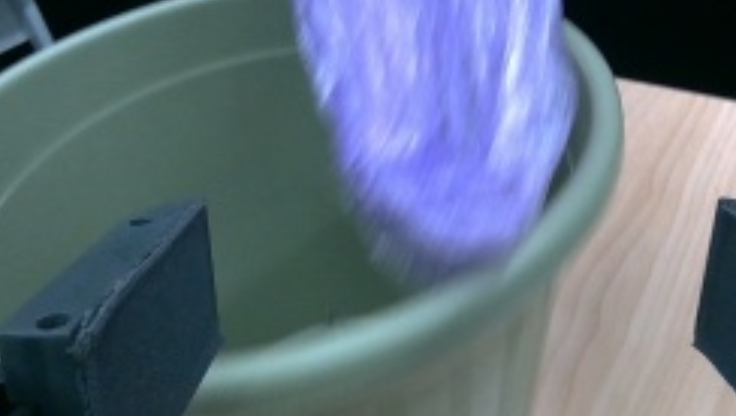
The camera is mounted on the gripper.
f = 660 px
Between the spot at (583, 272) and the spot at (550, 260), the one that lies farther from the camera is the spot at (583, 272).
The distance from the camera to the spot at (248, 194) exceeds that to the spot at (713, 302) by 22.6 centimeters.
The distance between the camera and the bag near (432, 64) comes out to 13.9 centimeters.
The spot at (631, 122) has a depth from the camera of 51.1 centimeters.
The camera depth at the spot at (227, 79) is 30.3 centimeters.
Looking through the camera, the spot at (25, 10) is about 186.9 centimeters away.
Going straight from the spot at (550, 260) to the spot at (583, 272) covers 26.9 centimeters.
